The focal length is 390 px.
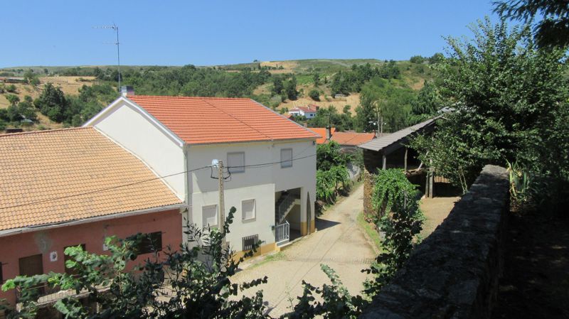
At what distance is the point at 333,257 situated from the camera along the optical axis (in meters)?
18.2

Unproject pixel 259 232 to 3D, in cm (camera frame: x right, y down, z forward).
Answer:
(-122, 353, 1898)

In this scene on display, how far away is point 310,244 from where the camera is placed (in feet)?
67.0

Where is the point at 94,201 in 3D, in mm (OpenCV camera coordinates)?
(-6905, 1523, 14297)

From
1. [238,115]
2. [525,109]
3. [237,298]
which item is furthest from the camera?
[238,115]

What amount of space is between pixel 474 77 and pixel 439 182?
8811 mm

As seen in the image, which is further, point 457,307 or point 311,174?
point 311,174

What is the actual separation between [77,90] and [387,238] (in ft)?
253

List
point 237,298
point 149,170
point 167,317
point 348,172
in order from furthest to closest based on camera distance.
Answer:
1. point 348,172
2. point 149,170
3. point 237,298
4. point 167,317

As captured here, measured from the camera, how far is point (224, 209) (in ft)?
53.3

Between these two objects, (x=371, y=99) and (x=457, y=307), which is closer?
(x=457, y=307)

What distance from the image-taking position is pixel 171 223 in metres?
15.8

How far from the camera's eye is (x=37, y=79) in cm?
6838

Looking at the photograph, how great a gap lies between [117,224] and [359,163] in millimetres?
28072

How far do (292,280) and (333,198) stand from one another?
47.3 ft

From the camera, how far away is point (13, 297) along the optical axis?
12094mm

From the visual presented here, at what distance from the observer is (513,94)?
1008 centimetres

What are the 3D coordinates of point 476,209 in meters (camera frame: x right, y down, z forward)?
(2.23, 0.59, 4.58)

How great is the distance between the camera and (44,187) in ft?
46.8

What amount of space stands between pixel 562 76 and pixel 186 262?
10910 millimetres

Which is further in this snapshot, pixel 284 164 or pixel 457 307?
pixel 284 164

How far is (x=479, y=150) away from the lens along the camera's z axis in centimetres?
1053

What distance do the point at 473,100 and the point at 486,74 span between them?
0.75 m
